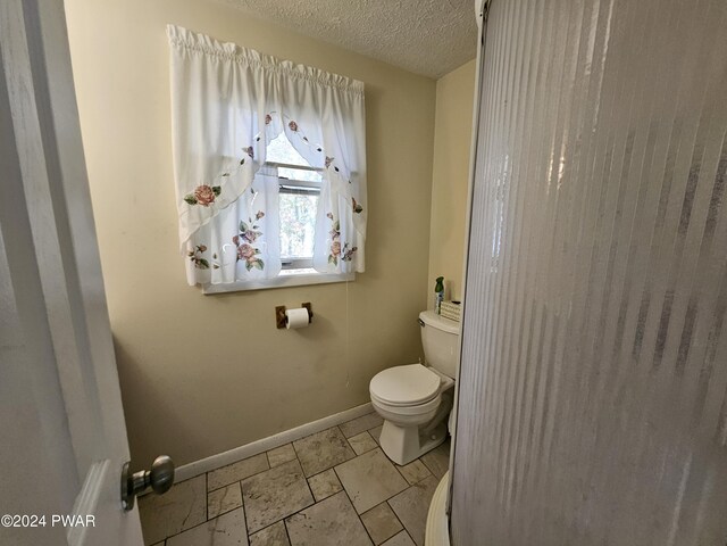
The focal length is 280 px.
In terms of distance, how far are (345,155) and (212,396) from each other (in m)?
1.45

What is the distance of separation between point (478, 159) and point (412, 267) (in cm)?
123

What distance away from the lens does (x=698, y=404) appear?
0.33 m

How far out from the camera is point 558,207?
0.47m

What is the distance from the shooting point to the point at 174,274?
1.27 metres

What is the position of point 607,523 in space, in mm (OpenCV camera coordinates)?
(362, 372, 410)

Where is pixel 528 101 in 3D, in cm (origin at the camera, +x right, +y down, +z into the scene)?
(32, -33, 53)

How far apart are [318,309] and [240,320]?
43 cm

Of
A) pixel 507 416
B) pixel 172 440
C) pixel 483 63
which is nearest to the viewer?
pixel 507 416

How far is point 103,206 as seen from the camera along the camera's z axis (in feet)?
3.67

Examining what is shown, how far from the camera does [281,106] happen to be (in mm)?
1340

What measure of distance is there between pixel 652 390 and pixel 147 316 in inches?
63.9

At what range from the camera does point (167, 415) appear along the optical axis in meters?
1.34

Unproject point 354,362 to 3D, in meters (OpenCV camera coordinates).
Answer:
(-0.06, 0.59, 1.81)

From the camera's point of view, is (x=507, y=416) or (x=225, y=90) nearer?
(x=507, y=416)

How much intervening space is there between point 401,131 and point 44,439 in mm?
1891

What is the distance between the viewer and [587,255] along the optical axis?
428 millimetres

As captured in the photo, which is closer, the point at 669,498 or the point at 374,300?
the point at 669,498

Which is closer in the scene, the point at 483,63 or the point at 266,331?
the point at 483,63

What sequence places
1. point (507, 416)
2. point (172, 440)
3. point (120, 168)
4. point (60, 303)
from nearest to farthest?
point (60, 303) → point (507, 416) → point (120, 168) → point (172, 440)

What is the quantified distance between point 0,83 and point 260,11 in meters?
1.45

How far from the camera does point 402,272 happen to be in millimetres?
1888

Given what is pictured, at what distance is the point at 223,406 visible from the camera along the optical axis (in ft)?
4.78
